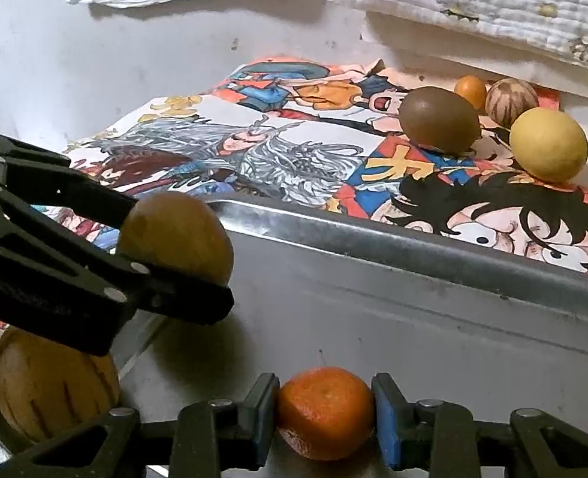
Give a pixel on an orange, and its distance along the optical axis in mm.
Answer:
[325, 420], 132 mm

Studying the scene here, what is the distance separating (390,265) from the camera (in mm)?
231

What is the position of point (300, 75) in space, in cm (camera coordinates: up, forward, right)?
(18.7, 48.9, 0.6)

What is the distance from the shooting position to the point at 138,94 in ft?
2.398

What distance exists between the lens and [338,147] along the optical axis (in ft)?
1.139

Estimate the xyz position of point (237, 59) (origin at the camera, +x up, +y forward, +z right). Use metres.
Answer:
(0.250, 0.586, -0.081)

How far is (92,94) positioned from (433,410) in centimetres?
89.9

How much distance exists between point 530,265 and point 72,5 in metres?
0.862

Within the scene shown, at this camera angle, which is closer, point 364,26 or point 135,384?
point 135,384

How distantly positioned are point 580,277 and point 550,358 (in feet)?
0.166

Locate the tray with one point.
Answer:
[470,283]

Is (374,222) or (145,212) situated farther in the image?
(374,222)

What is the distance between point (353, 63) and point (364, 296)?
37.3cm

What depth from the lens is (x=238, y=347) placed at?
0.642ft

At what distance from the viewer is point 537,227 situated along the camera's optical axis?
9.73 inches

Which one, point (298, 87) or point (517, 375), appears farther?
point (298, 87)

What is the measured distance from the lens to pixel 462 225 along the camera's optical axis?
0.258m

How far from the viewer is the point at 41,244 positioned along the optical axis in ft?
0.374

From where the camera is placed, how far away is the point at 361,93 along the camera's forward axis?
1.475 feet
